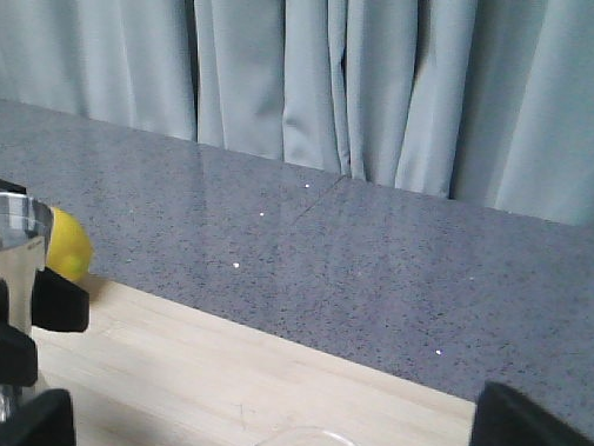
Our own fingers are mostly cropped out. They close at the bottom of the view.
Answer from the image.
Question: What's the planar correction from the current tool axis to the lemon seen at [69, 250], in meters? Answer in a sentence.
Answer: It's 0.141 m to the left and 0.054 m down.

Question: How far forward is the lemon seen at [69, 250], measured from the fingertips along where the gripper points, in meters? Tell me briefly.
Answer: 0.276 m forward.

